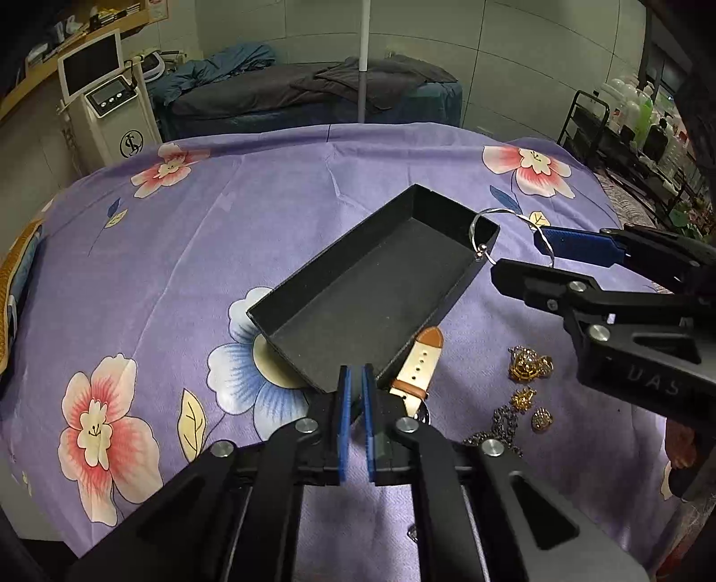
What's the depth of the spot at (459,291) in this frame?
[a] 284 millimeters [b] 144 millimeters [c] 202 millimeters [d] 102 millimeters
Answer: c
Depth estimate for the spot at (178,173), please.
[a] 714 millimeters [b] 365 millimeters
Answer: b
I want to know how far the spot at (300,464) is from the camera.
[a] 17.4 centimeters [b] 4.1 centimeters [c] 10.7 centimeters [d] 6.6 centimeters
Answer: d
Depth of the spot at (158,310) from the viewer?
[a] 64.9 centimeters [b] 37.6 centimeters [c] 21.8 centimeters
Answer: c
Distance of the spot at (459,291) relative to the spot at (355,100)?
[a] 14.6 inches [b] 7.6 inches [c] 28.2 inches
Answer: c
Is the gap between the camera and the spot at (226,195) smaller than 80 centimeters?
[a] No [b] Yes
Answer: b
